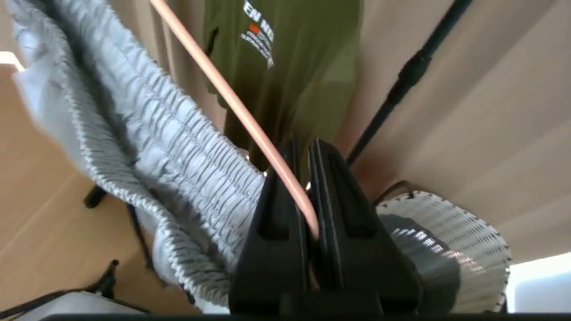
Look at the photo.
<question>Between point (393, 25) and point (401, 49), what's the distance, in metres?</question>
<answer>0.06 m.</answer>
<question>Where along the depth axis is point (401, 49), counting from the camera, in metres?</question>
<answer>0.65 m.</answer>
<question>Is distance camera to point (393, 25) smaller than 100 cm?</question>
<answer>Yes.</answer>
